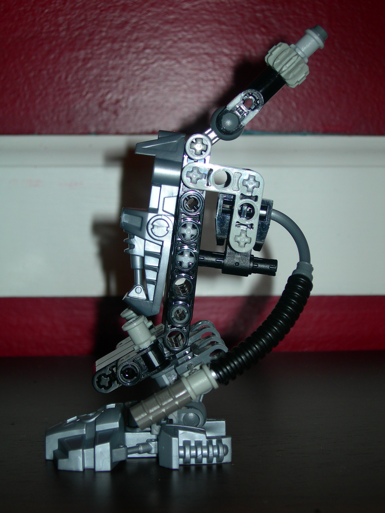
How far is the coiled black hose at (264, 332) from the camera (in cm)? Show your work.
Endpoints: (310, 280), (218, 382)
True size ≈ 3.8 cm
Size in pixels = sqrt((310 - 218)^2 + (382 - 280)^2) = 137 px
Focal length ≈ 1070 px
Distance from the camera = focal length * true size / size in pixels = 1070 * 3.8 / 137 = 29.7 cm
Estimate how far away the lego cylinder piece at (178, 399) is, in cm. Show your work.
Endpoints: (135, 421), (213, 373)
True size ≈ 2.5 cm
Size in pixels = sqrt((213 - 135)^2 + (421 - 373)^2) = 92 px
Distance from the camera = focal length * true size / size in pixels = 1070 * 2.5 / 92 = 29.1 cm
